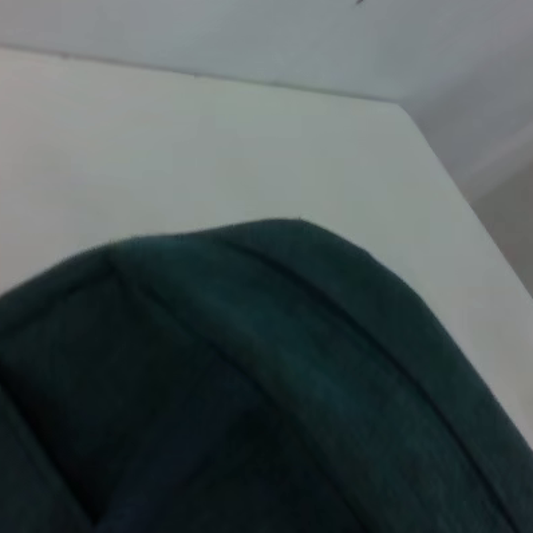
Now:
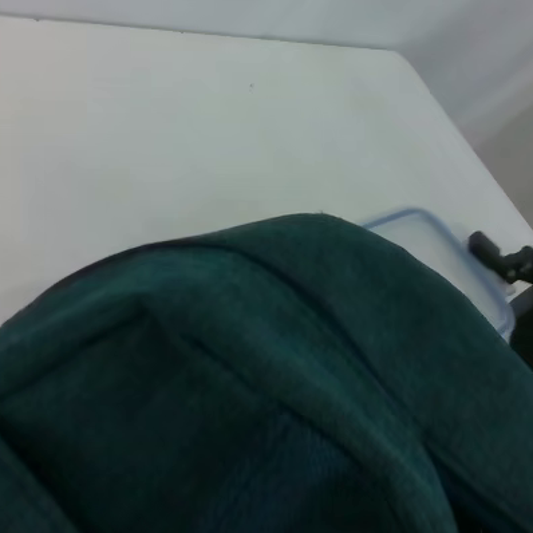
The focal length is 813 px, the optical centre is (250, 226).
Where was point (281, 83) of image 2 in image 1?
[287, 128]
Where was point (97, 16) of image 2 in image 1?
[119, 56]
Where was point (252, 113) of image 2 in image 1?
[257, 153]
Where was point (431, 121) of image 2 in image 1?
[428, 172]
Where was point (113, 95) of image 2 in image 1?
[129, 128]
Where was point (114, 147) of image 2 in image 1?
[128, 176]
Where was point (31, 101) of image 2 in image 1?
[55, 129]
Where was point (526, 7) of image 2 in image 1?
[525, 71]
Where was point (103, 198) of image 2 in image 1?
[115, 222]
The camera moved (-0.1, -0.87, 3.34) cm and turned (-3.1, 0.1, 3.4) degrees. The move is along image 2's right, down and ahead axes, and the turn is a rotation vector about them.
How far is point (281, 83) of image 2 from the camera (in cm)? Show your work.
Match in image 1: (287, 128)
Lens distortion: small
With the camera's turn undone = (287, 128) rotated by (3.1, -0.1, -3.4) degrees = (279, 81)
Shift in x = 279 - 281 = -2 px, too small to triangulate
Depth ~ 64.7 cm
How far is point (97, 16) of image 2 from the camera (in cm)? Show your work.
Match in image 1: (119, 56)
Lens distortion: small
With the camera's turn undone = (119, 56) rotated by (3.1, -0.1, -3.4) degrees = (105, 18)
Shift in x = 105 - 97 = 8 px, too small to triangulate
Depth ~ 50.9 cm
